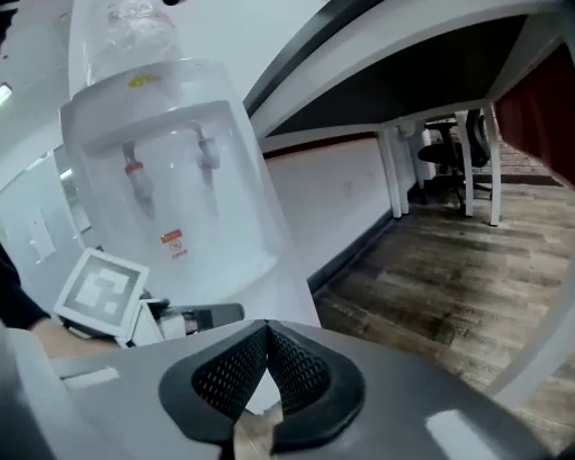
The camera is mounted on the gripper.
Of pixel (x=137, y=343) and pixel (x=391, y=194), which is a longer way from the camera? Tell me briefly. Probably pixel (x=391, y=194).
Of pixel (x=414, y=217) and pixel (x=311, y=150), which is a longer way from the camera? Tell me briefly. Probably pixel (x=414, y=217).
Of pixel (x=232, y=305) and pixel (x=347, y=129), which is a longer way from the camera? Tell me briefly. Probably pixel (x=347, y=129).
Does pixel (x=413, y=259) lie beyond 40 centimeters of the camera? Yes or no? yes
